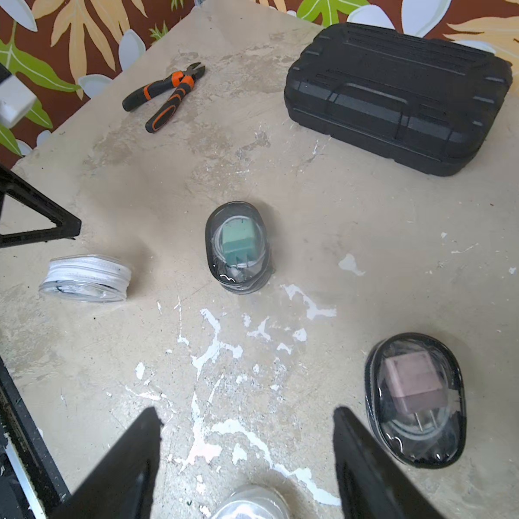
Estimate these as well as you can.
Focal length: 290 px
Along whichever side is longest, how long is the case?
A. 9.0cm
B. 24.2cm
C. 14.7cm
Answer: B.
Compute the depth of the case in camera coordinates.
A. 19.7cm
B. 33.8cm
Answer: B.
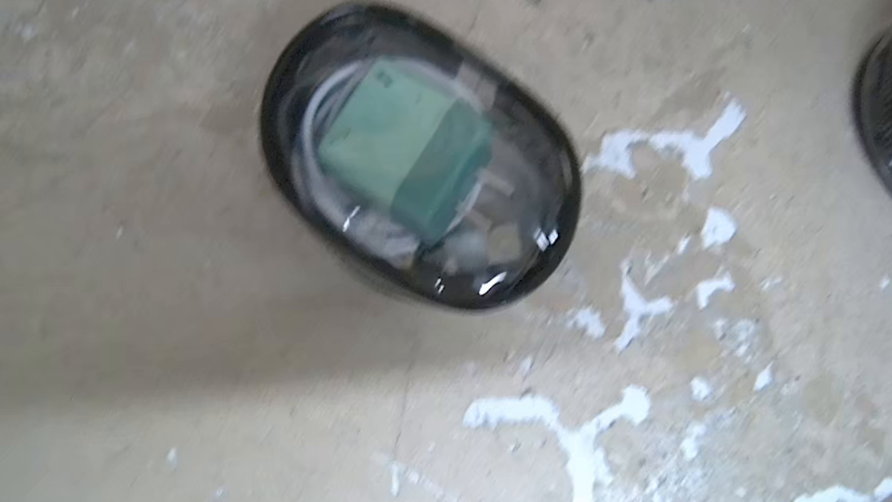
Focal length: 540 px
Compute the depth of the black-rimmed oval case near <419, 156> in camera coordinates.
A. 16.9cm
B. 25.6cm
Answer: A.
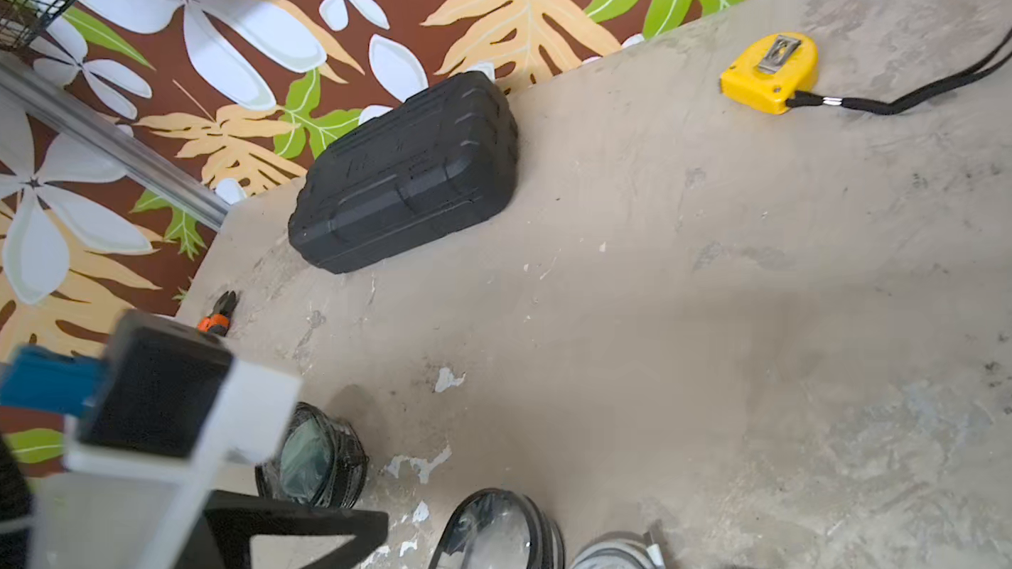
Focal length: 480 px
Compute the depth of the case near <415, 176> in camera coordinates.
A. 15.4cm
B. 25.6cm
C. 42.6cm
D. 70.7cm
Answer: C.
